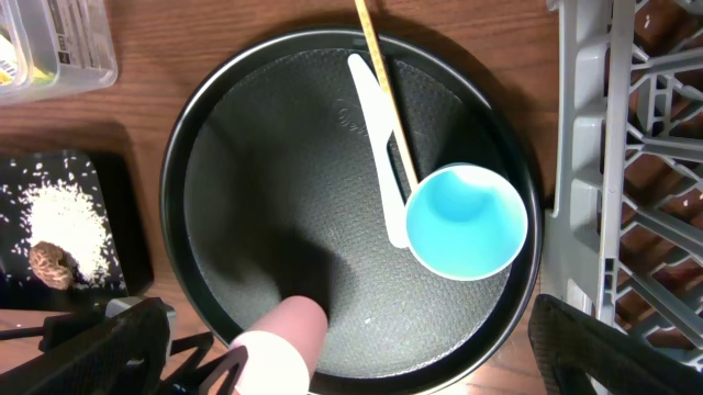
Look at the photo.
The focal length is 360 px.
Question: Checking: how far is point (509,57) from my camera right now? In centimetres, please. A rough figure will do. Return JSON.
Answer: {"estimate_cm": 28}

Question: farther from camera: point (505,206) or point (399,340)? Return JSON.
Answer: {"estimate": "point (399,340)"}

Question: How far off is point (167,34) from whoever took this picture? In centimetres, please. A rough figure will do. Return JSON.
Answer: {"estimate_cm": 35}

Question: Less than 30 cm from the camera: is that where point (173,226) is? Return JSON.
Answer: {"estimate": false}

